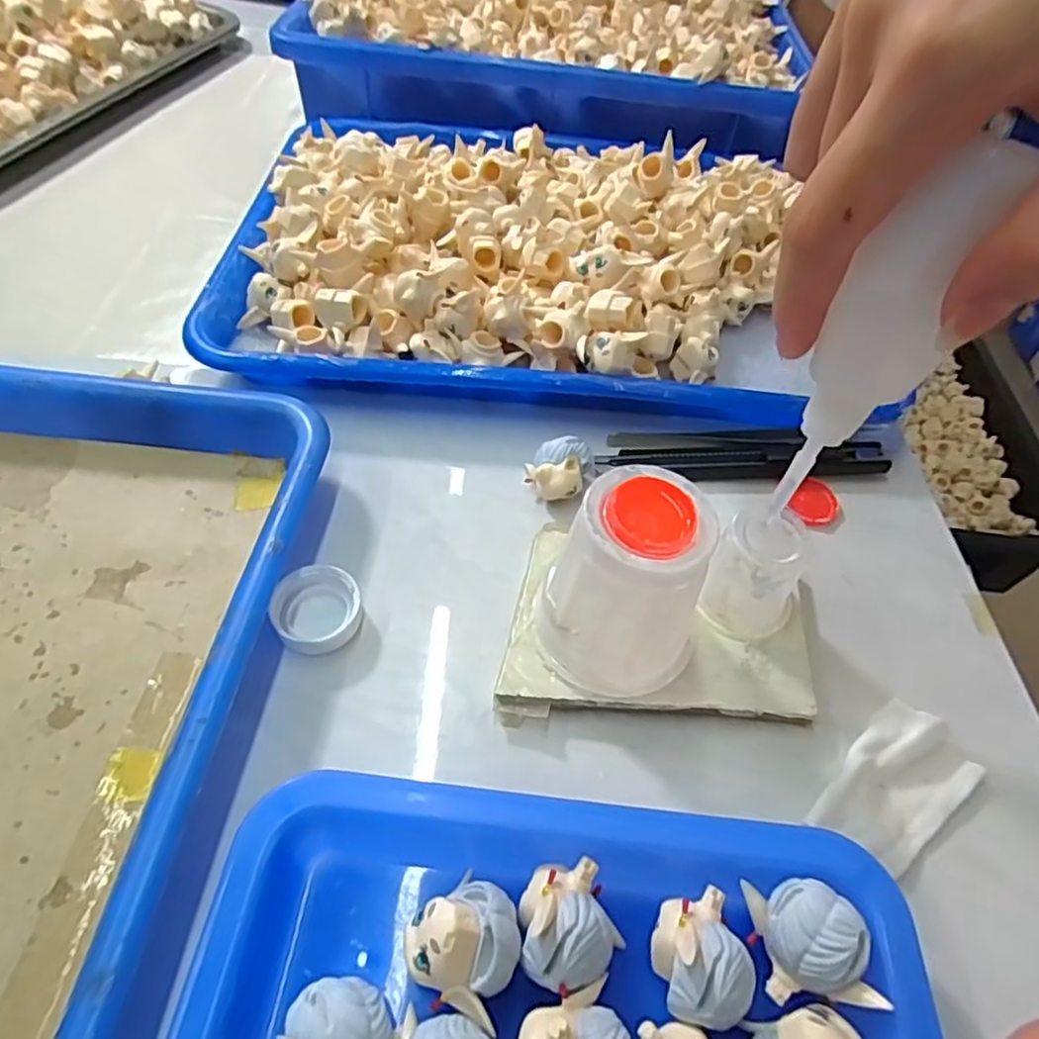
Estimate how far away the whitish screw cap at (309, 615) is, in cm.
23.6
